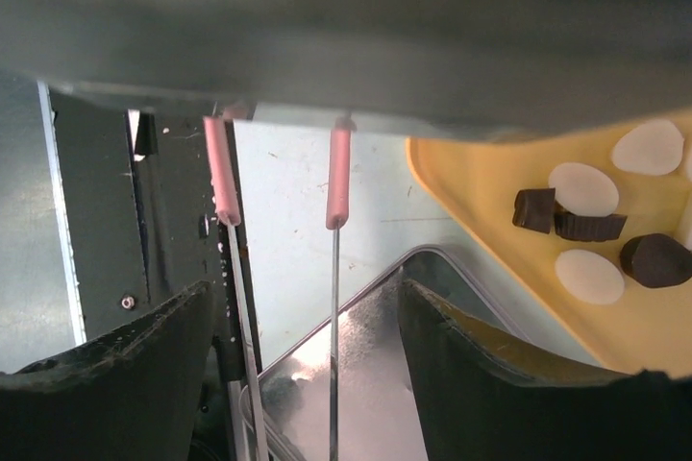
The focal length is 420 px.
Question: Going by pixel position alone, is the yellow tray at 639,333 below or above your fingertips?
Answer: below

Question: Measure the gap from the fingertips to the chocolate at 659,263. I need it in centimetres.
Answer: 22.0

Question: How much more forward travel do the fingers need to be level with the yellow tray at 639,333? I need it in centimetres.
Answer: 3.1

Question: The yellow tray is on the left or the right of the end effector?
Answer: right

